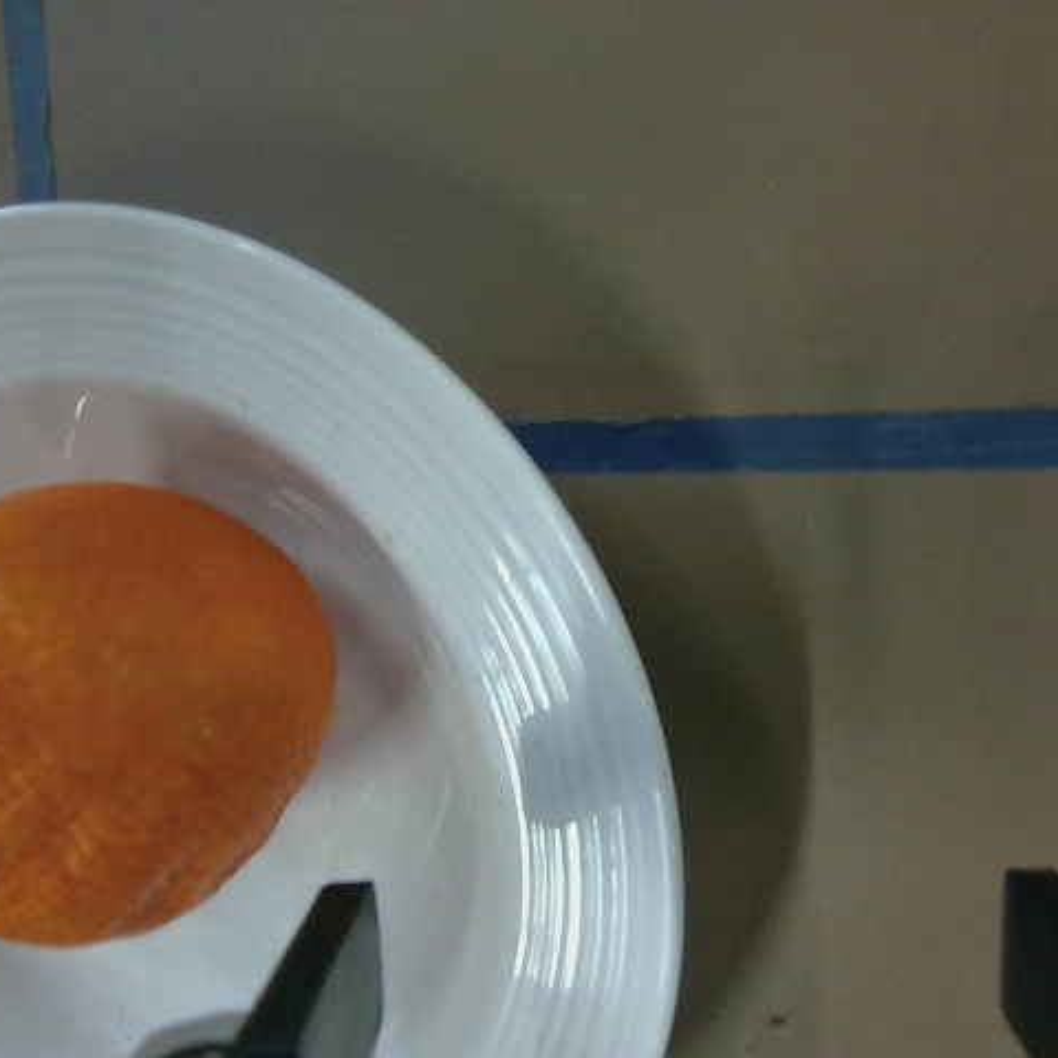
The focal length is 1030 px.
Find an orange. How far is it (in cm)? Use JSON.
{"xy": [115, 655], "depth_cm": 15.4}
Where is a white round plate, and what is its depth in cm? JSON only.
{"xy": [82, 340], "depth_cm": 18.0}
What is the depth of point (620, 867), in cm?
16.5
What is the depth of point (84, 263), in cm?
17.5
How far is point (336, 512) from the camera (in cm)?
17.9
